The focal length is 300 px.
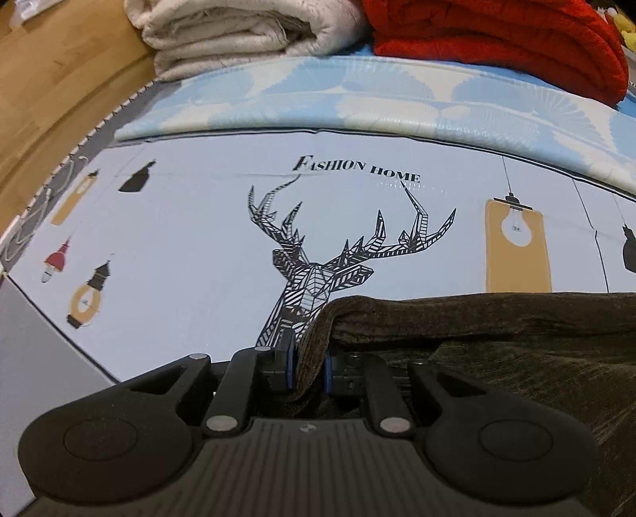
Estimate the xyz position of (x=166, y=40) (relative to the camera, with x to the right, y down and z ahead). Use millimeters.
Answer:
(-357, -551, 507)

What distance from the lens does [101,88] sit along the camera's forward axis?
1.702 feet

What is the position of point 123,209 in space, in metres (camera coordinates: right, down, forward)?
(-0.231, -0.070, 0.310)

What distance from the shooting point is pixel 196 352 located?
7.58 inches

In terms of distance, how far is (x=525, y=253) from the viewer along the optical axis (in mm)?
190

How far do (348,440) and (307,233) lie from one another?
0.621 ft

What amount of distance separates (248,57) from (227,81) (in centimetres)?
8.4

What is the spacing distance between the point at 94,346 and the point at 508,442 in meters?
0.29

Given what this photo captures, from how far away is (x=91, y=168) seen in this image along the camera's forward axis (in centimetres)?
42.2

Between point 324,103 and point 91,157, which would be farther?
point 91,157

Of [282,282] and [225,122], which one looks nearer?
[282,282]

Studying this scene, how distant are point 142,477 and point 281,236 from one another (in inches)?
8.23

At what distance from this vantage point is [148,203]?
0.30 m

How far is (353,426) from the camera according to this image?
0.06 meters

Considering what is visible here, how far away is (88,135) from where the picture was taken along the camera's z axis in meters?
0.54

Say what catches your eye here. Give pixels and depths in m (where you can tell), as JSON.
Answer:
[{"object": "pale printed mat", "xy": [198, 247], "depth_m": 0.248}, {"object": "folded cream blanket", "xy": [238, 31], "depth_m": 0.468}, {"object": "folded red blanket", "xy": [496, 40]}, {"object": "light blue leaf-print mat", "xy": [357, 95], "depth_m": 0.354}, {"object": "pants", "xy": [496, 330]}]

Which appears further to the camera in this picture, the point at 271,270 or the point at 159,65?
the point at 159,65

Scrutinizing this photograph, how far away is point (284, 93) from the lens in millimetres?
394
